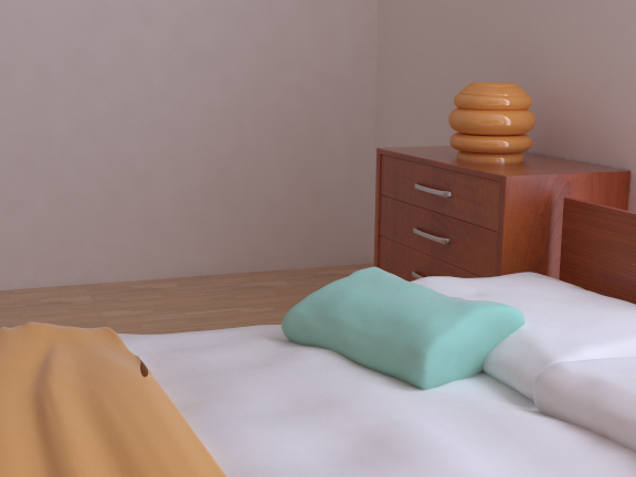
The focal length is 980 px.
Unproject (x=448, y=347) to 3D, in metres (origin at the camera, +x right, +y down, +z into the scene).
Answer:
(0.26, 0.21, 1.93)

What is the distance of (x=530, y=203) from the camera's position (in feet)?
8.86

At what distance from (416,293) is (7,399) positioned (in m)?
0.89

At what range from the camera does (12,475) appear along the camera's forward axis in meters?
1.41

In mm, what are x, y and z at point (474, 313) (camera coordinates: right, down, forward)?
(317, 152, 2004)

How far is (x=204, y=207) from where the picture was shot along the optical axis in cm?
413

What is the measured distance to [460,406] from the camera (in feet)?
5.88

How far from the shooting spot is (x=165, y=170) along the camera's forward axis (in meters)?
4.03

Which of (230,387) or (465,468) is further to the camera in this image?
(230,387)

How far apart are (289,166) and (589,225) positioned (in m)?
1.86

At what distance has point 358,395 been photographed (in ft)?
5.94

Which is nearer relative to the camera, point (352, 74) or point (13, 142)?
point (13, 142)

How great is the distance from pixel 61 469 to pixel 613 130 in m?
2.00

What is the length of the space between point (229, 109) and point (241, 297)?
2.69 feet

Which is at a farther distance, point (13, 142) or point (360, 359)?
point (13, 142)

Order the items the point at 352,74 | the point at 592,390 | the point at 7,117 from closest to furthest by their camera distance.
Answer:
the point at 592,390 < the point at 7,117 < the point at 352,74

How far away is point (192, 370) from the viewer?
2.01m

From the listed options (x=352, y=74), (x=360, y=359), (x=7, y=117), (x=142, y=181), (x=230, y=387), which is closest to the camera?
(x=230, y=387)

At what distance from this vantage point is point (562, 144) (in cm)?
310

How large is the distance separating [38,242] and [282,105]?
1166 millimetres

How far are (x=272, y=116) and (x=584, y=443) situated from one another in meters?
2.75

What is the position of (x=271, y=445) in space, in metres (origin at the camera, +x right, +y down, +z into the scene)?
(-0.08, 0.34, 1.60)

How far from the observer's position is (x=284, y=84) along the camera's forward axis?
4161mm
